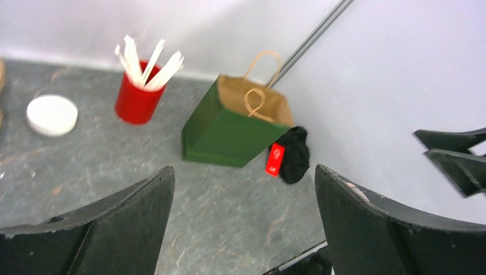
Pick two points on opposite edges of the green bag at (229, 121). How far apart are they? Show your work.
Physical size ≈ 32.4 cm
Opposite edges: (183, 158), (270, 89)
Apparent size = √((270 - 183)² + (158 - 89)²) = 111 px
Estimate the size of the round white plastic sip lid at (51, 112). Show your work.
Physical size ≈ 10.0 cm
Opposite edges: (47, 136), (55, 95)
Apparent size = √((55 - 47)² + (136 - 95)²) = 42 px
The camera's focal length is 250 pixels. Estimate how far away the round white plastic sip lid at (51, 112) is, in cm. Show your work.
Depth = focal length × physical size / apparent size = 250 × 10.0 / 42 = 59.5 cm
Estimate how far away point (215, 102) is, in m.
0.601
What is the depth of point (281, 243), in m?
0.776
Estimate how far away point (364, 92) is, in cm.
88.5
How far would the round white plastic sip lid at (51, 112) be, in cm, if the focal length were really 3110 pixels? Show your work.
Depth = focal length × physical size / apparent size = 3110 × 10.0 / 42 = 740.5 cm
